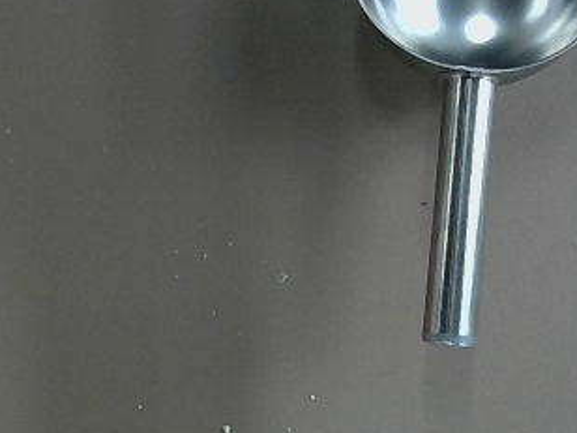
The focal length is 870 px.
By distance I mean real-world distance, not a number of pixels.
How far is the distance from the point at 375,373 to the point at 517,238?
0.079m

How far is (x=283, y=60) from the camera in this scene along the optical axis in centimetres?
34.9

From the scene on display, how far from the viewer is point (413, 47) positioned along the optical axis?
1.014 feet

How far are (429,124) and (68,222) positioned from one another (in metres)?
0.151

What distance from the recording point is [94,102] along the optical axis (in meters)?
0.357

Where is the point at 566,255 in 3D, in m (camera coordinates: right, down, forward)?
(0.111, 0.016, 0.339)

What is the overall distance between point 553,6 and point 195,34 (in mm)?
141

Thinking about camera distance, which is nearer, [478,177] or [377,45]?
[478,177]

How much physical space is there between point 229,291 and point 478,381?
10.7 centimetres

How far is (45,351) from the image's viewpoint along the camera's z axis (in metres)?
0.361

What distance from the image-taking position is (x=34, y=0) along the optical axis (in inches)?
14.14

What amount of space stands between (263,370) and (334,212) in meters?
0.070

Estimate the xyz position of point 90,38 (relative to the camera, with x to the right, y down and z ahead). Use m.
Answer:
(-0.079, -0.072, 0.357)

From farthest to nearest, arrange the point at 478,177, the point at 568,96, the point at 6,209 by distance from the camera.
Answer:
the point at 6,209, the point at 568,96, the point at 478,177

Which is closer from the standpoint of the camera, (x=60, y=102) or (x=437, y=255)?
(x=437, y=255)

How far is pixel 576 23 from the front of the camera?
0.974 feet

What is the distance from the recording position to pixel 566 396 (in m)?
0.340

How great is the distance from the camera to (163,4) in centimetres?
35.4

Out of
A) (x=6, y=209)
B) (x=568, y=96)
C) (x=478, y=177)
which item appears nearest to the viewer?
(x=478, y=177)

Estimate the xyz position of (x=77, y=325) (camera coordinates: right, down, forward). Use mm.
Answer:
(-85, 44, 359)

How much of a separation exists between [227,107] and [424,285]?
0.107 m

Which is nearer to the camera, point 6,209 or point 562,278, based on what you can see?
point 562,278

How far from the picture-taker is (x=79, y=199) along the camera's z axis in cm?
35.8
